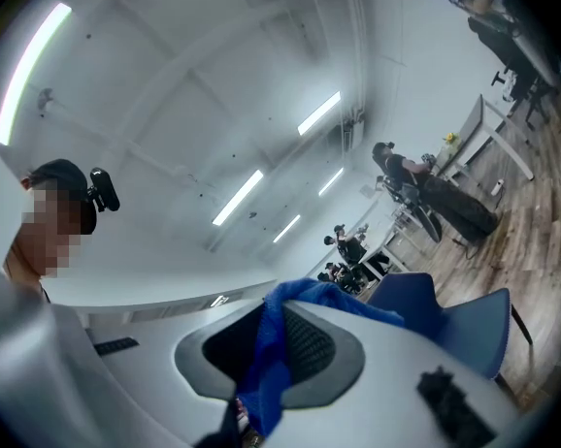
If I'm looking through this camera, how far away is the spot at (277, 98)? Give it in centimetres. 241.3cm
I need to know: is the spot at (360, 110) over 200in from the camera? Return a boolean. false
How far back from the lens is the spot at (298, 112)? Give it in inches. 113.3in
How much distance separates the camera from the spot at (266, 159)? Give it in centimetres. 327.5cm
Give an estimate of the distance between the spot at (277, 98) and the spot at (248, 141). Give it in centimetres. 105.9cm
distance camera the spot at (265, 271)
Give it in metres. 5.401m
